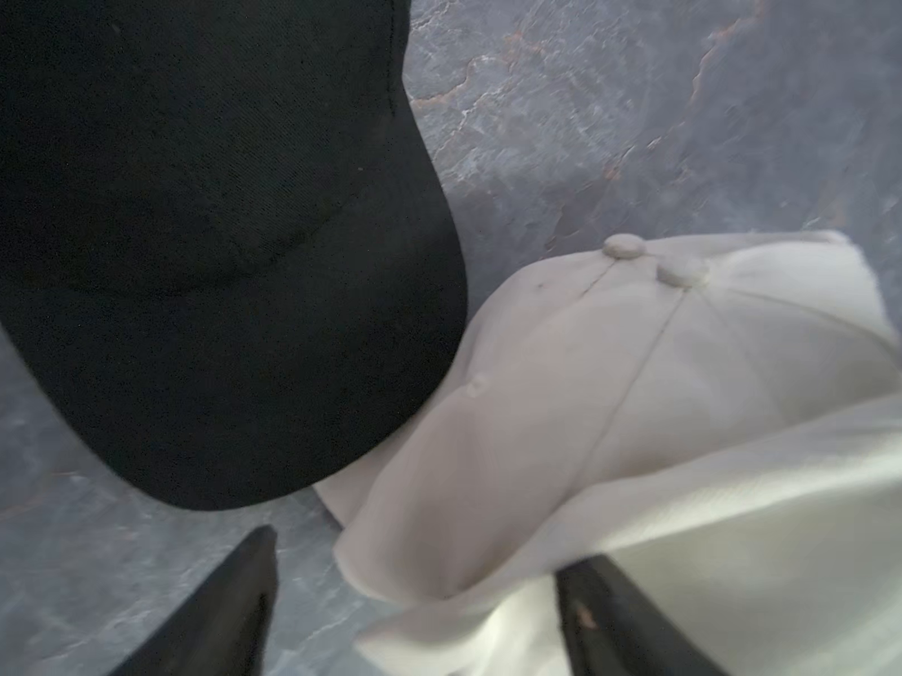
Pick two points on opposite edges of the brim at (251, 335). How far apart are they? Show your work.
True size ≈ 16.9 cm
Edge pixels: (60, 413), (459, 251)
Size in pixels = sqrt((459 - 60)^2 + (413 - 251)^2) = 431 px
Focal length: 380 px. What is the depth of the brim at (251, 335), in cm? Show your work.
Distance from the camera = focal length * true size / size in pixels = 380 * 16.9 / 431 = 14.9 cm
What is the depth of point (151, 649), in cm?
6.4
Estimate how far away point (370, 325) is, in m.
0.15
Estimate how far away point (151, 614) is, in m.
0.15
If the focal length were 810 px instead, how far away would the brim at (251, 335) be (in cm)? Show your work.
Distance from the camera = focal length * true size / size in pixels = 810 * 16.9 / 431 = 31.8 cm
